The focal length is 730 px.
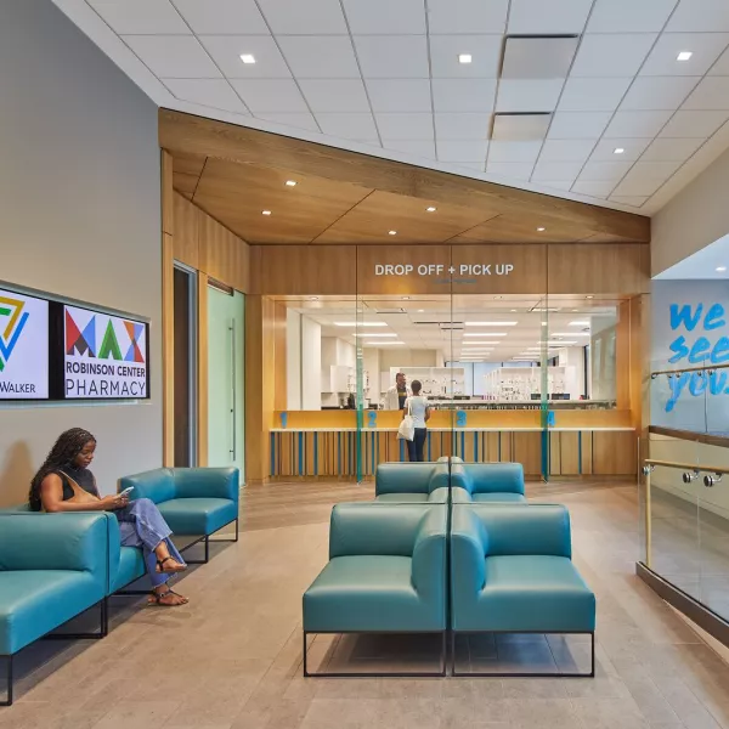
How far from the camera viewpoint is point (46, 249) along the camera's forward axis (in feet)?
17.0

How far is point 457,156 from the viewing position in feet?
27.1

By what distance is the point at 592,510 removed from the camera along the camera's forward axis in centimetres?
898

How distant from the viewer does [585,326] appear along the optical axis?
1261 cm

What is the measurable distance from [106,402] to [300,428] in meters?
6.32

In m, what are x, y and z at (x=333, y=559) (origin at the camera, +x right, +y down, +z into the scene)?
(-0.19, 1.20, 4.47)

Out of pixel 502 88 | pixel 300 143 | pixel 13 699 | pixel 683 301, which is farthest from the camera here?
pixel 683 301

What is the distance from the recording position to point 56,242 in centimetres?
532

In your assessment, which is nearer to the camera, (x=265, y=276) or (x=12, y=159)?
(x=12, y=159)

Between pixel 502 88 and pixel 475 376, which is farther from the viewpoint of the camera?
pixel 475 376

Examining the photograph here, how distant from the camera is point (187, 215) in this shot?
29.2ft

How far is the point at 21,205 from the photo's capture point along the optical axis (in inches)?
192

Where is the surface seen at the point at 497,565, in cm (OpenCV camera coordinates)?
(78, 118, 425)

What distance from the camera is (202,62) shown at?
6.03 meters

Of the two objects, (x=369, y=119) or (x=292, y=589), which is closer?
(x=292, y=589)

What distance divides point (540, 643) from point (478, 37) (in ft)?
14.0

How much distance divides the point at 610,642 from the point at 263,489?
7.51 metres

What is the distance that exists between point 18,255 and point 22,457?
4.43ft

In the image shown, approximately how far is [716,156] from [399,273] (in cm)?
508

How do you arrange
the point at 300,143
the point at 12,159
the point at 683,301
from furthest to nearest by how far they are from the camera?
the point at 683,301
the point at 300,143
the point at 12,159

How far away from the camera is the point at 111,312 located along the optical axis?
6117mm

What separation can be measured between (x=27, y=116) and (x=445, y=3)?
2967mm

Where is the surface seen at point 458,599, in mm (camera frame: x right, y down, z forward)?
(496, 1238, 3820)
